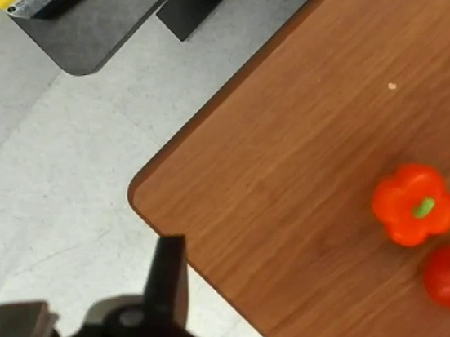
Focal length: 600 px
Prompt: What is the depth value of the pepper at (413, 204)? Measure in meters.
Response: 0.349

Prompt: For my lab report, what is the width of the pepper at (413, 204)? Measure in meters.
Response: 0.043

